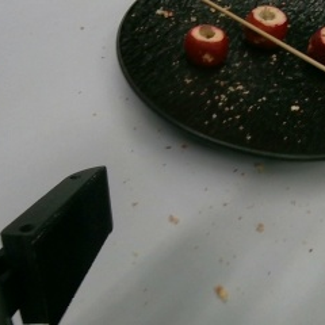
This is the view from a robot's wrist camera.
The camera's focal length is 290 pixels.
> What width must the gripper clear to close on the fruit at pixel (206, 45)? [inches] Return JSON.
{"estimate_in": 1.1}
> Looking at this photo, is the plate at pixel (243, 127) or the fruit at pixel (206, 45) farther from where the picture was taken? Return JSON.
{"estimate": "fruit"}
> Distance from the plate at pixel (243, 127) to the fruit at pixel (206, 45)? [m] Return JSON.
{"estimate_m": 0.065}
